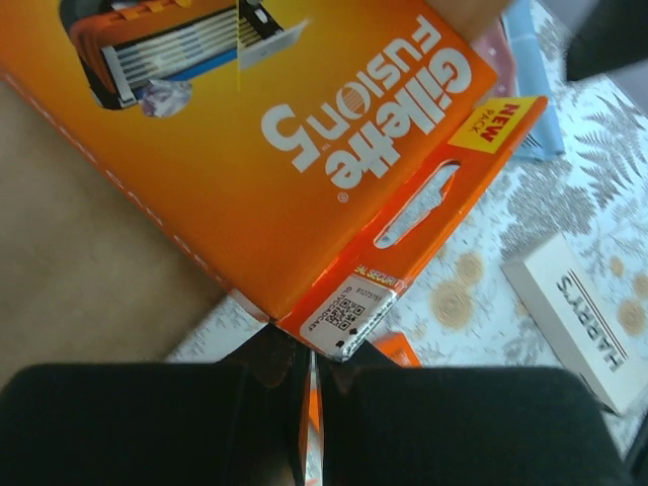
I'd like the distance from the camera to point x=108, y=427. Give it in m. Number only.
0.030

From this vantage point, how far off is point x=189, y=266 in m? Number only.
0.109

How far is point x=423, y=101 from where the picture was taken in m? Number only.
0.111

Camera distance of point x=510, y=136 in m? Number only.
0.104

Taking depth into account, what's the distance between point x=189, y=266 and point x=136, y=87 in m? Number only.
0.047

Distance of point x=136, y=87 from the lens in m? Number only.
0.092

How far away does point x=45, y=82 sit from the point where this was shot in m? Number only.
0.088

